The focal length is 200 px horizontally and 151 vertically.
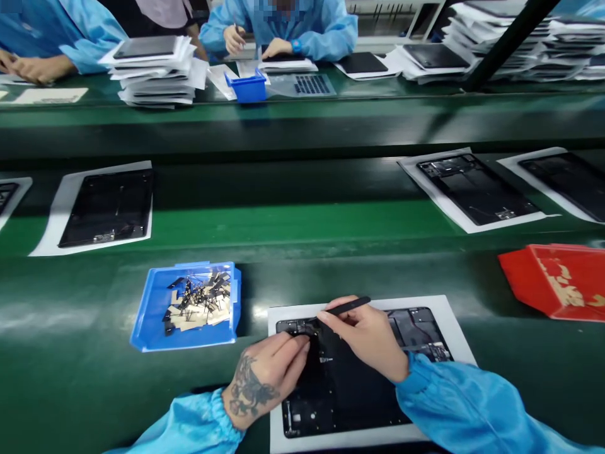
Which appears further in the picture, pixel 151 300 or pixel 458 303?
pixel 458 303

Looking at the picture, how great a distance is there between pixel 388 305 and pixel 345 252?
0.127 metres

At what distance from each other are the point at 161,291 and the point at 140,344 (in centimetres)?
8.5

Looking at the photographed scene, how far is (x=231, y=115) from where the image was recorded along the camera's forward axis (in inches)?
26.29

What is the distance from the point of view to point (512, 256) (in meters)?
0.353

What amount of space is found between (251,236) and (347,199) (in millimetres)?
254

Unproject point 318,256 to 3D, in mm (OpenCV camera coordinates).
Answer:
(29, 72, 369)

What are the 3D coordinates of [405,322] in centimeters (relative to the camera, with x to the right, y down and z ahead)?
(15.7, 19.4, 31.4)

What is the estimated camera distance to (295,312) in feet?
1.018

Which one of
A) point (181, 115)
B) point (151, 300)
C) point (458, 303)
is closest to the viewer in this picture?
point (151, 300)

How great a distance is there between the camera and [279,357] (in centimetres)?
23.6

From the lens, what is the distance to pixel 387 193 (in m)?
0.501

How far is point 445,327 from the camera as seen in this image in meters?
0.308

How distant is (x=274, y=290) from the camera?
0.340 metres

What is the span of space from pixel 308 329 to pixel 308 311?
3.1cm

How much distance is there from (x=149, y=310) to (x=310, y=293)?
0.237 m

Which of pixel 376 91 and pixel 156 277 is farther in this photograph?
pixel 376 91

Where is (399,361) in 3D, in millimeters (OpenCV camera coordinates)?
(112, 205, 237)

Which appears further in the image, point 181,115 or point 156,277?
point 181,115

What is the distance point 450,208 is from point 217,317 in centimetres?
52.4

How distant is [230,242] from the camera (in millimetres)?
384

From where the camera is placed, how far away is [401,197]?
48.8cm

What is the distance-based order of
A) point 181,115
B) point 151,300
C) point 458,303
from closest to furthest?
point 151,300, point 458,303, point 181,115
